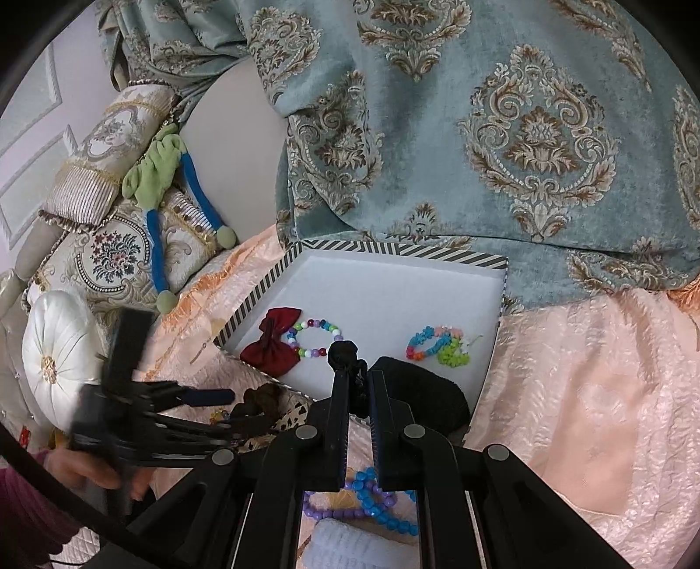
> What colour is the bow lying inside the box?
Dark red
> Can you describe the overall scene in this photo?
A shallow box with a striped rim sits on a shiny pink bedspread, holding a bow, beaded bracelets and a black fabric item. Black gripper jaws reach in from the bottom, and a hand holds another black gripper on the left. Ornate cushions and a patterned blue-green fabric fill the background.
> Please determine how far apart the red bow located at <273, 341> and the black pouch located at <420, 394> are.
8.0 inches
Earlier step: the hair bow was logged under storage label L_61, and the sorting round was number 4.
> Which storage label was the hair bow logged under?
L_61
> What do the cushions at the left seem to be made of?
Embroidered fabric
